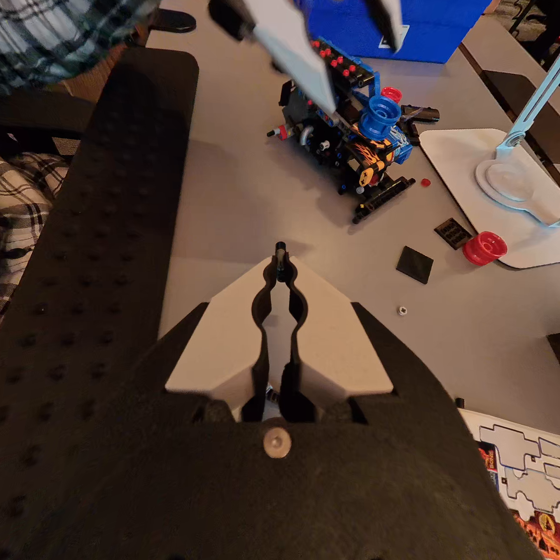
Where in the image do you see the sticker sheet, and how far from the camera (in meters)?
(521, 460), 0.176 meters

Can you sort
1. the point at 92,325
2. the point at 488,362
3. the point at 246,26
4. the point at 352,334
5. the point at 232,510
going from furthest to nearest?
the point at 488,362, the point at 92,325, the point at 246,26, the point at 352,334, the point at 232,510

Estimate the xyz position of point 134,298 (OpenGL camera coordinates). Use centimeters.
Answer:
(-11.0, -1.4, -17.7)

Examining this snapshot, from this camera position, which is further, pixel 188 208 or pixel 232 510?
pixel 188 208

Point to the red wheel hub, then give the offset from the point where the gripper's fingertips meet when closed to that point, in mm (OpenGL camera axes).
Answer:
(484, 248), offset (206, 17, -85)

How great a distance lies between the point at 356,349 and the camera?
75 millimetres

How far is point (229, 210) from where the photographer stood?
0.801 feet

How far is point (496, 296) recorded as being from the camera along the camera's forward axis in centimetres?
23.8

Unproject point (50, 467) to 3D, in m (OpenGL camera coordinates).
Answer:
(-0.127, -0.104, -0.130)

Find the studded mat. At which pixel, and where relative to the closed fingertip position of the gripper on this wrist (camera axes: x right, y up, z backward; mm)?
(91,242), offset (-152, 15, -36)

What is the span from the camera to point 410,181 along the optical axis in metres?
0.27

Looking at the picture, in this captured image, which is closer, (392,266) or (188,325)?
(188,325)

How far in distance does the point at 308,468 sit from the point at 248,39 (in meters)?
0.56

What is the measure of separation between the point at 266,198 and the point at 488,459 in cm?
28.9

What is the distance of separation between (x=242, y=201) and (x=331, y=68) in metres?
0.15

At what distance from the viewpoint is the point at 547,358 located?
0.22 meters

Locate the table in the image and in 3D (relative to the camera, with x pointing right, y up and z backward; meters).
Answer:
(242,187), at (-0.041, 0.102, -0.259)

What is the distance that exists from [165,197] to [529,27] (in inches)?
139.31

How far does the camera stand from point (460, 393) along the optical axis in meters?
0.19

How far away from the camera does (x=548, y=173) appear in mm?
336

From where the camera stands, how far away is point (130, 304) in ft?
0.57
